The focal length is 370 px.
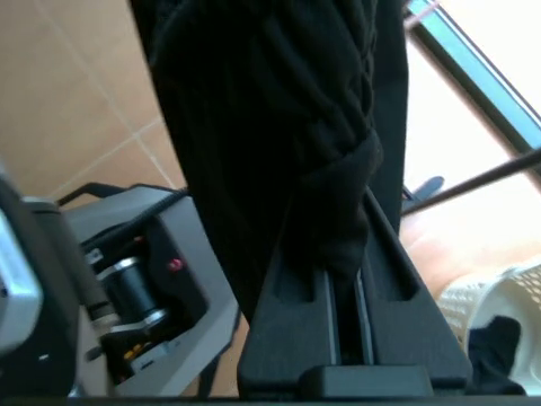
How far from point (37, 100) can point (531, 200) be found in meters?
1.60

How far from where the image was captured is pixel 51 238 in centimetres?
41.4

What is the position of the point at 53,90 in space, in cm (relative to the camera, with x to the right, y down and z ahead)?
(-69.2, -36.0, 122.0)

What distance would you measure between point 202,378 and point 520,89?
1.31 meters

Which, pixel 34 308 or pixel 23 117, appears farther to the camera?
pixel 23 117

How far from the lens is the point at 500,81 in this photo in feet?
3.57

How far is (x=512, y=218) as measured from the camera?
1.06 m

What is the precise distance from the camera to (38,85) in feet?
4.02

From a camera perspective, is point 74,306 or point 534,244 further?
point 534,244

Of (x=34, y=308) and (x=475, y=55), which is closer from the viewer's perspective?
(x=34, y=308)

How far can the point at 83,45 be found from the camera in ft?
4.04

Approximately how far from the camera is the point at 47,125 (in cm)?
120.8

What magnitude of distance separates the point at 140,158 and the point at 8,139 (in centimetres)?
42.3

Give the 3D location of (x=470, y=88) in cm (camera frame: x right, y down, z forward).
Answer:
(63.5, -36.3, 109.5)

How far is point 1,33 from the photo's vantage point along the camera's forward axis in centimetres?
125.0

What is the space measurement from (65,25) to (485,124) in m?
1.40

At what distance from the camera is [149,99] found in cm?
119.7

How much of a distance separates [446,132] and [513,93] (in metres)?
0.26

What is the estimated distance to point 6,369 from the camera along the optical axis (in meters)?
0.32

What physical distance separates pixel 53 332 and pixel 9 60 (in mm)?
1255

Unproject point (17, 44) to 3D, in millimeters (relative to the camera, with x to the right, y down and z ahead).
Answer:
(-818, -515, 1244)
